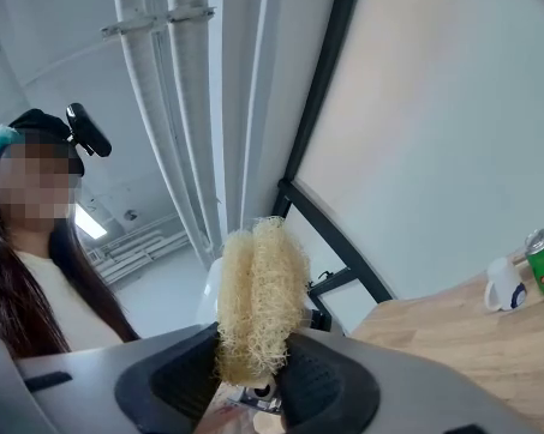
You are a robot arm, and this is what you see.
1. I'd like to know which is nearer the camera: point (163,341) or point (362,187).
point (163,341)
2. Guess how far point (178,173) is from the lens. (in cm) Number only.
103.1
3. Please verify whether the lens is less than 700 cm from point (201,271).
yes
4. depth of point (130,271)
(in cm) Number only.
223.4
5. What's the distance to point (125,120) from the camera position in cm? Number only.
137.3
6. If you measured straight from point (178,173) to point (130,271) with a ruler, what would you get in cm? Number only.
229.5
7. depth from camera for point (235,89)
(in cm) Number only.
84.7
